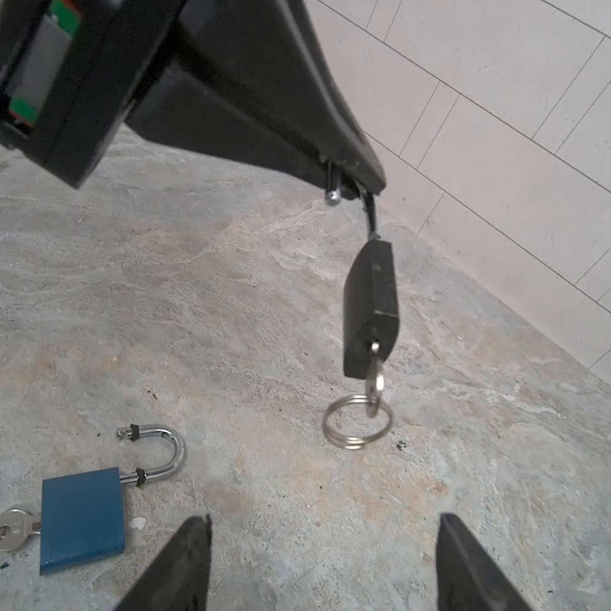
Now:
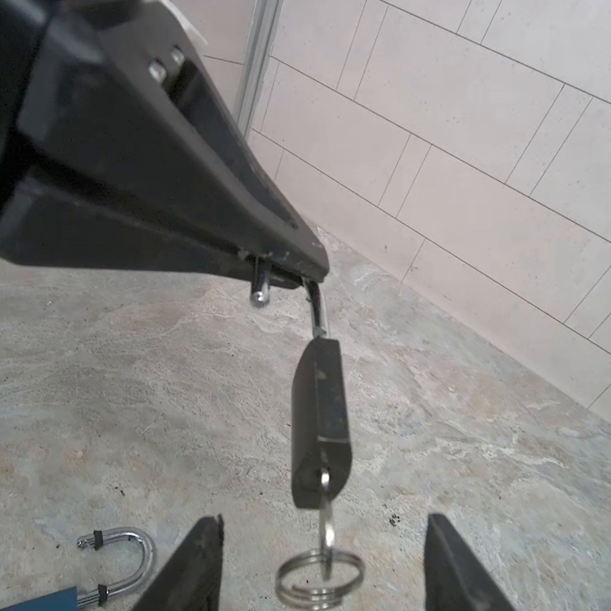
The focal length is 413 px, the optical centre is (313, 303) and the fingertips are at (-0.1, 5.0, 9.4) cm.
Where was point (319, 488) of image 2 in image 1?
[369, 355]
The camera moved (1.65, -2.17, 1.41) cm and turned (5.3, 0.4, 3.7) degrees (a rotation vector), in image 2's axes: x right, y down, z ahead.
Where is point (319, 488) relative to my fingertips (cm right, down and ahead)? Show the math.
In image 1: (369, 355)
Lens distortion: small, but non-square pixels can throw off triangulation
Estimated depth ≈ 9.5 cm
Right of the camera ≈ 0.2 cm
Down from the camera ≈ 3.9 cm
Offset = (right, down, depth) - fingertips = (0.2, 3.9, 9.5) - (-0.1, 5.0, 9.4) = (0.3, -1.1, 0.1) cm
Between the fingers? maybe
